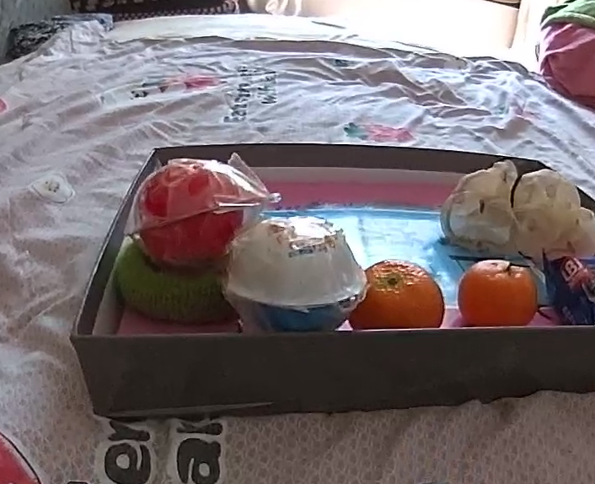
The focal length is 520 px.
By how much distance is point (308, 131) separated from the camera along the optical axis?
506mm

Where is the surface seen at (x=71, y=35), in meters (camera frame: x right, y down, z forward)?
(-0.428, -0.429, 0.909)

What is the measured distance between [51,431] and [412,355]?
0.438ft

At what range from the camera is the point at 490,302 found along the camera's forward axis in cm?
21.8

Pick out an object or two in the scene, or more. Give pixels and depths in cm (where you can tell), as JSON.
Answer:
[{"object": "grey shallow box", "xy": [394, 367], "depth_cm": 18.2}, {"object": "red wrapped ball", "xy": [192, 211], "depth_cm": 20.2}, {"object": "green ring", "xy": [167, 291]}]

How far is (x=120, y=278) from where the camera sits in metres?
0.223

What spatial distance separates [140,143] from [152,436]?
330 mm

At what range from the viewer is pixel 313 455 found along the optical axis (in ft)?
0.547

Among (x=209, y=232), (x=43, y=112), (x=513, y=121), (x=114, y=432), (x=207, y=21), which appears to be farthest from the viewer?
(x=207, y=21)

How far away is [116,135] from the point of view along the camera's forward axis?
0.461 metres

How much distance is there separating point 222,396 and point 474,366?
3.78 inches

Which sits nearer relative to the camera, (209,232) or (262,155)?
(209,232)

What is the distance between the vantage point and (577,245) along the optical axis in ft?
0.922

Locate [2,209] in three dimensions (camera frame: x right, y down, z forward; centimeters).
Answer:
(-19.4, -3.0, 30.9)

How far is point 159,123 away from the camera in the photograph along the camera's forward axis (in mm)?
497

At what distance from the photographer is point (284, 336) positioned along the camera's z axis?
0.565 ft

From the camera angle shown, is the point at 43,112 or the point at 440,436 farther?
the point at 43,112

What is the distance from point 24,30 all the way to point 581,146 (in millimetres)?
1291
